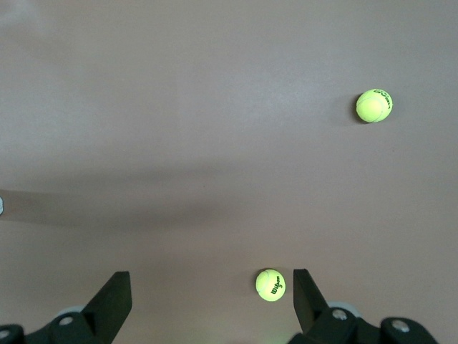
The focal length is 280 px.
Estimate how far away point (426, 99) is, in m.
0.585
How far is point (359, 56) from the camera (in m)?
0.576
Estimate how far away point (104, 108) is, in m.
0.611
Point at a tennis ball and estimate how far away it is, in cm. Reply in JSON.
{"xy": [374, 104], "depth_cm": 53.8}
